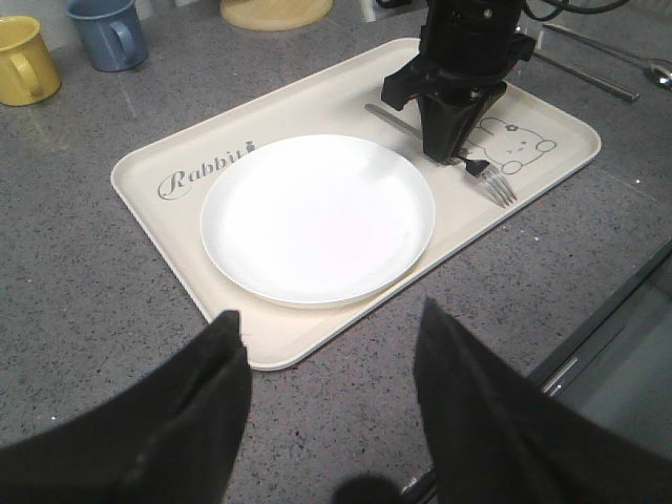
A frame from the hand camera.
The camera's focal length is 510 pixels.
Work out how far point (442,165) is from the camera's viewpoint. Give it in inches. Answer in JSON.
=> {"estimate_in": 18.0}
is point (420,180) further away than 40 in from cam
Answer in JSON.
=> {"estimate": false}
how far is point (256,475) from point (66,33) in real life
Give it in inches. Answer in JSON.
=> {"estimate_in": 23.1}
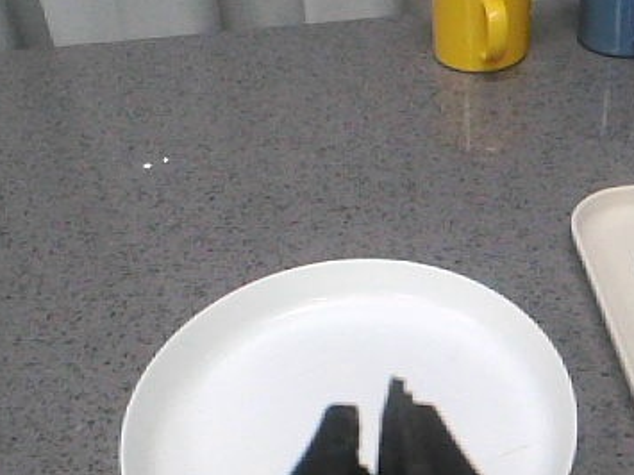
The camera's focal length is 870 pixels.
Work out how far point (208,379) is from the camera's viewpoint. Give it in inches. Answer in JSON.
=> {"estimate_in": 15.7}
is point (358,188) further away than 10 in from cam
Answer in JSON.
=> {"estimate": true}
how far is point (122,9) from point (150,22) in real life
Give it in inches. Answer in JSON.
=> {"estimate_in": 0.9}
